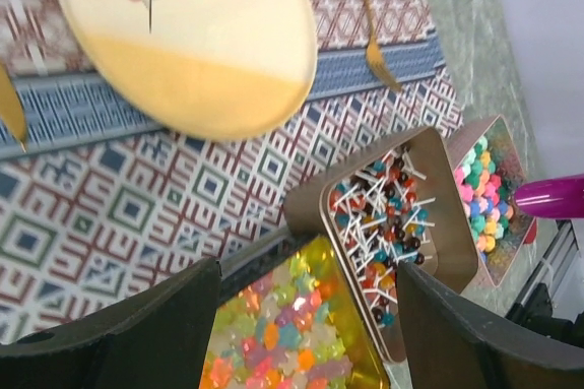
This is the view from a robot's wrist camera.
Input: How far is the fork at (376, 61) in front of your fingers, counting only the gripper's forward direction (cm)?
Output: 33.5 centimeters.
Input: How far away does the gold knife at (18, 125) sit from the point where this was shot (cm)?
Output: Roughly 23.2 centimeters from the viewpoint.
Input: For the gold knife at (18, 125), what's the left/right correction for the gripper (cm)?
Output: Looks like 17.5 centimeters to the left.
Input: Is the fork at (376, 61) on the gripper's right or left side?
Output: I'd say right.
